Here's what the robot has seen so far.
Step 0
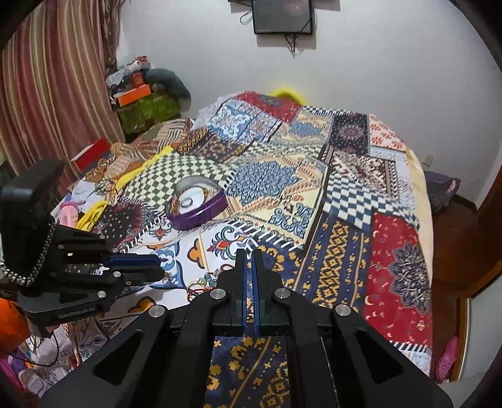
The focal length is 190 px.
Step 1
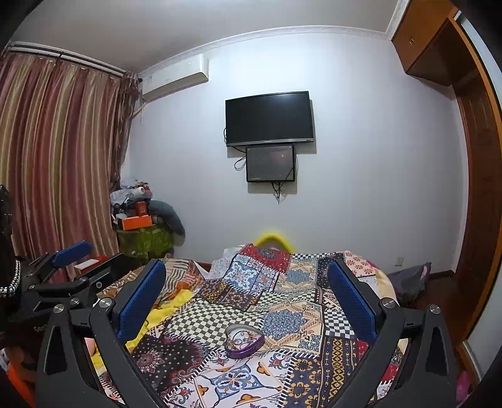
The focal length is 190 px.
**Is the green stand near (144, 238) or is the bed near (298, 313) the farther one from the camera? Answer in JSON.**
{"answer": "green stand"}

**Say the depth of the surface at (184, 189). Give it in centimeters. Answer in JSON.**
{"answer_cm": 185.5}

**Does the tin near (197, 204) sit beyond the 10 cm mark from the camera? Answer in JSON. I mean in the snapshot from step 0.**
{"answer": true}

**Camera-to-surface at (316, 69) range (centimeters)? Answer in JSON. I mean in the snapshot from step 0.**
{"answer_cm": 100.0}

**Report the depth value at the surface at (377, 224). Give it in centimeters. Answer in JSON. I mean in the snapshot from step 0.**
{"answer_cm": 25.3}

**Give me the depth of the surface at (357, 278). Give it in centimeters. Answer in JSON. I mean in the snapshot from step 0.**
{"answer_cm": 19.9}

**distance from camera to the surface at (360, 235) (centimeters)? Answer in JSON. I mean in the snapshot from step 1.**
{"answer_cm": 141.4}

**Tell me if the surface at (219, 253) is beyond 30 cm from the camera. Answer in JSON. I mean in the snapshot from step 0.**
{"answer": false}

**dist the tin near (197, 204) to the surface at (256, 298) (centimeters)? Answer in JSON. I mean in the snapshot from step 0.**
{"answer_cm": 24.6}

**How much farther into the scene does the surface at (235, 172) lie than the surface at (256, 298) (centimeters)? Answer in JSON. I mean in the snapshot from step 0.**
{"answer_cm": 29.1}

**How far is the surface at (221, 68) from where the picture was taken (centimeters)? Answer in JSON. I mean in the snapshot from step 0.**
{"answer_cm": 124.5}

